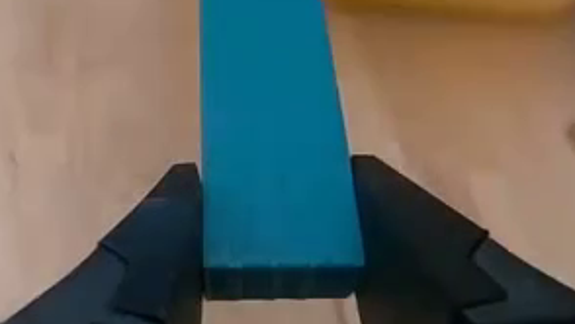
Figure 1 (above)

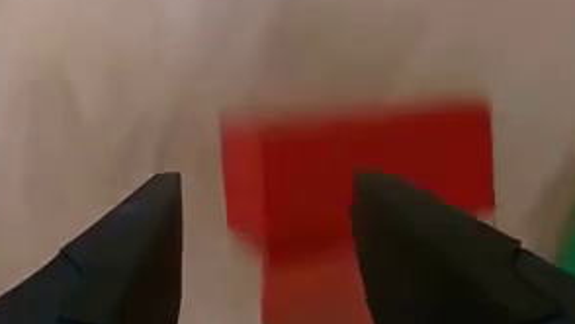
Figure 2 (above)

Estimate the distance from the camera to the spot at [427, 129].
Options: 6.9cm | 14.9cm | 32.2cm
14.9cm
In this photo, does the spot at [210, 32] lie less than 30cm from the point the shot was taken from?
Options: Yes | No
Yes
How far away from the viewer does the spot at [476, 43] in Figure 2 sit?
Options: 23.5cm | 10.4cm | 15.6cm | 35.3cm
15.6cm
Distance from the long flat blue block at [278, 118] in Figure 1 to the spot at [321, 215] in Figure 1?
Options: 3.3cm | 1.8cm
1.8cm
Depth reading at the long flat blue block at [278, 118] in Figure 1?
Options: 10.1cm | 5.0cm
10.1cm
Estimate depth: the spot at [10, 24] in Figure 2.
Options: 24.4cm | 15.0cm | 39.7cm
15.0cm
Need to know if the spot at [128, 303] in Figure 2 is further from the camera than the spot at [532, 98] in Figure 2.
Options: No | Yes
No
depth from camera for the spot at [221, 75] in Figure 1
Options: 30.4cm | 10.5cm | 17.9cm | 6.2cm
10.5cm
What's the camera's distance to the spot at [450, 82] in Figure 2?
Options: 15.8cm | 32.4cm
15.8cm
